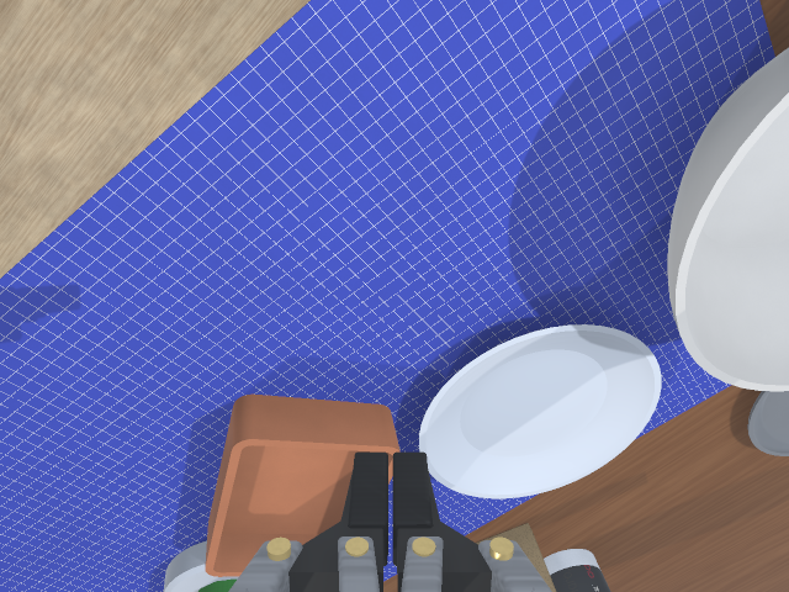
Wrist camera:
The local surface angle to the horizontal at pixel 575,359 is 0 degrees.
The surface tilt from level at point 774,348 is 62 degrees.
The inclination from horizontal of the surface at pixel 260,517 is 0 degrees.
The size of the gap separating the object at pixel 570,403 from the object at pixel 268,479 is 1.4 cm.
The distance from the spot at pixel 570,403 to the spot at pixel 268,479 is 20.2 cm.
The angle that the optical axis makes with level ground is 51 degrees.
